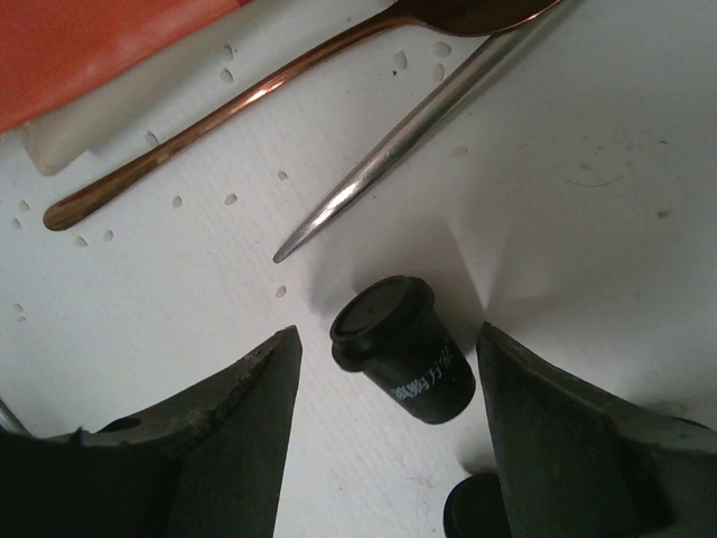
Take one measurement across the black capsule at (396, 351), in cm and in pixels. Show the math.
Actual span ≈ 4.9 cm
Endpoints: (365, 289), (432, 424)
Span in the image = √((432 - 365)² + (424 - 289)²) = 151 px
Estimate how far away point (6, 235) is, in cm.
18.8
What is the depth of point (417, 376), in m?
0.131
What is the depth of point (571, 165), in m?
0.124
